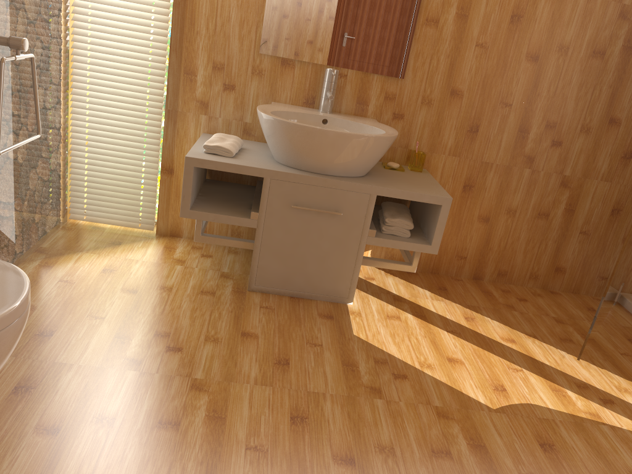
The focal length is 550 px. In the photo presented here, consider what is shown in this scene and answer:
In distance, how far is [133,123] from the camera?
2.64 m

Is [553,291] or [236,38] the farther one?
[553,291]

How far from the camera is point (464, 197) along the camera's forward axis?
2.87 meters

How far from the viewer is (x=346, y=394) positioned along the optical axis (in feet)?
6.18

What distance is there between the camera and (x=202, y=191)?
257 centimetres

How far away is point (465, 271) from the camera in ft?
9.94

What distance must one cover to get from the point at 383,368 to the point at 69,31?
2.03 m

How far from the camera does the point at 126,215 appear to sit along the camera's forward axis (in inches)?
111

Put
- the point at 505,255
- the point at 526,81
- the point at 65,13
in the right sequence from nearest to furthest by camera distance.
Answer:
the point at 65,13
the point at 526,81
the point at 505,255

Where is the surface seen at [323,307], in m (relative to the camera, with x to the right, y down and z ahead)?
(0.03, 0.31, 2.44)

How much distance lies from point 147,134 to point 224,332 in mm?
1149

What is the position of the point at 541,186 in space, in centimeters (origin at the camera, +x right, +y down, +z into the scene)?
(118, -26, 287)

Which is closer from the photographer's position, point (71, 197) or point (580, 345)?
point (580, 345)

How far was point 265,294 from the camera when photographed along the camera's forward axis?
8.06ft

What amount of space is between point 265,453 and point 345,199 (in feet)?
3.67

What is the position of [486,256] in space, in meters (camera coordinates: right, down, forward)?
(0.93, 0.11, 3.00)

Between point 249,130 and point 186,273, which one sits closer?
point 186,273

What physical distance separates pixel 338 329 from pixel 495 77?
4.73 feet

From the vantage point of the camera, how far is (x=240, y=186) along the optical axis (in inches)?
108

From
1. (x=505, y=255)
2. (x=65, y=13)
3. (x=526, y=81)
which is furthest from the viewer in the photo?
(x=505, y=255)

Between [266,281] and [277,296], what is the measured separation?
87 mm

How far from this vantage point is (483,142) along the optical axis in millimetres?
2766

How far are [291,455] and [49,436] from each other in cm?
66
